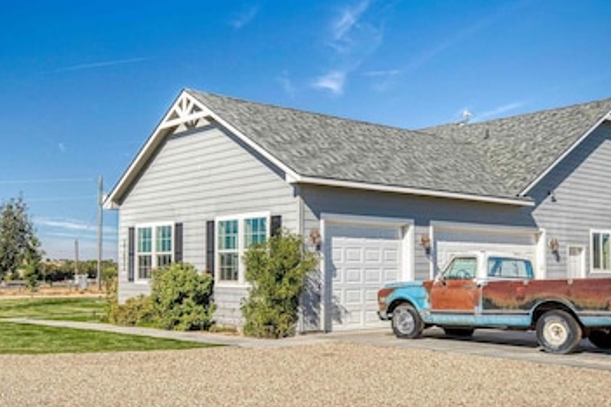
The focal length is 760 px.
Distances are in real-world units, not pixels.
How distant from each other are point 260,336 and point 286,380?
573 centimetres

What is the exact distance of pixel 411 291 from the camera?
15.3 m

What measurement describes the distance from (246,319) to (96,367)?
5.34 meters

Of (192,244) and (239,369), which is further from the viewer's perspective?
(192,244)

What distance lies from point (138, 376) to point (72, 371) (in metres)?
1.21

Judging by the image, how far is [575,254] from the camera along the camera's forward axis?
898 inches

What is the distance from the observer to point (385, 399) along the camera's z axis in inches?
346

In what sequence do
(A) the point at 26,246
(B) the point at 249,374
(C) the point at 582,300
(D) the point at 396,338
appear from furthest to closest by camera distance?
(A) the point at 26,246, (D) the point at 396,338, (C) the point at 582,300, (B) the point at 249,374

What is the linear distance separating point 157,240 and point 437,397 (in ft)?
41.9

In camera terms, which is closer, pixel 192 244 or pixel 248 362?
pixel 248 362

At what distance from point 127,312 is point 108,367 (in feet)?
26.1

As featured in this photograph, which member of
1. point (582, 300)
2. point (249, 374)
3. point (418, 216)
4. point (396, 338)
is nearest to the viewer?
point (249, 374)

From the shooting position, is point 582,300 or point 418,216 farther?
point 418,216

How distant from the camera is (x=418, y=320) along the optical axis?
15.2 m

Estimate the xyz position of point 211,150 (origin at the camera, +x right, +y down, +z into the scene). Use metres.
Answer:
(-2.32, -1.30, 18.68)

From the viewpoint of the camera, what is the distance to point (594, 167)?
77.3 feet

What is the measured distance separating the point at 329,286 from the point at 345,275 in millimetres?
537

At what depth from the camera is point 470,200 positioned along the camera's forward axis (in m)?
19.5

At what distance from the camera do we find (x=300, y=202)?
16.1 meters

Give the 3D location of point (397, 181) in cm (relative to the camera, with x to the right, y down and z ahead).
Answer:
(216, -51, 1793)

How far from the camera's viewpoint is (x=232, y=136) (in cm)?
1802

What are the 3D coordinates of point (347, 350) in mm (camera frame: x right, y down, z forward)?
(739, 2619, 13496)

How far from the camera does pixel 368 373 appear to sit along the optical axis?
1083cm
